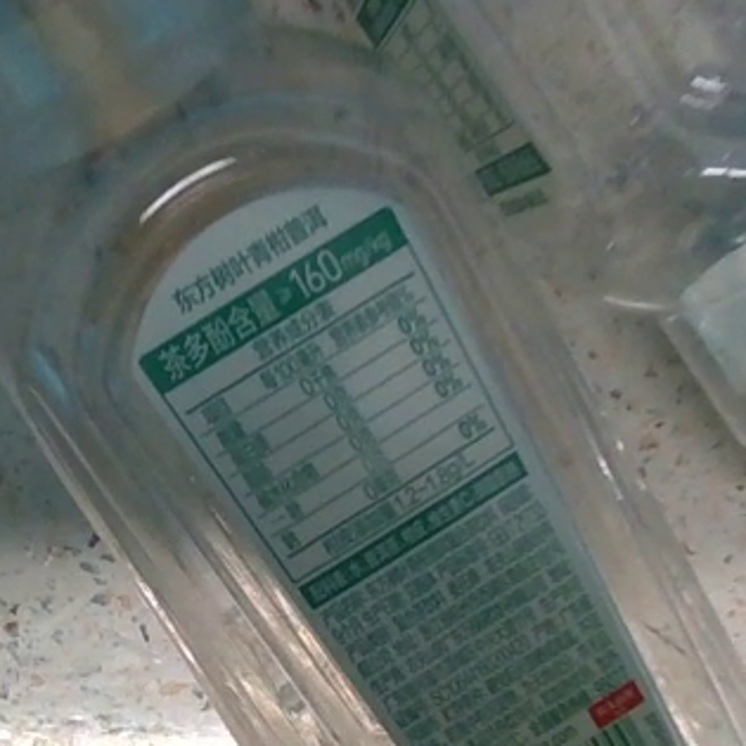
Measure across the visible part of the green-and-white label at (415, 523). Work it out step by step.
Real size ≈ 2.9 cm
Endpoints: (298, 604), (528, 445)
Apparent size = √((528 - 298)² + (604 - 445)²) = 280 px
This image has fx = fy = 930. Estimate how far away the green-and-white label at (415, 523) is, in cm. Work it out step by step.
Depth = focal length · real size / apparent size = 930 · 2.9 / 280 = 9.6 cm
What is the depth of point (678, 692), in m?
0.101
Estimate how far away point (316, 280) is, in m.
0.090
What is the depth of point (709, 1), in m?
0.104
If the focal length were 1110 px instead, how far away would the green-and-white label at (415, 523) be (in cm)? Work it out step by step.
Depth = focal length · real size / apparent size = 1110 · 2.9 / 280 = 11.5 cm
